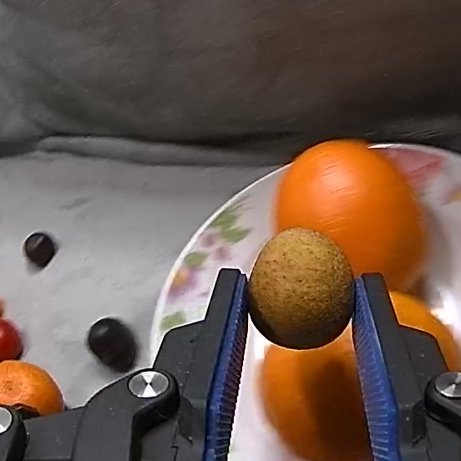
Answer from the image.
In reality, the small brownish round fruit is 2.4 cm wide.
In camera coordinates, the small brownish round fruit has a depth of 11.2 cm.
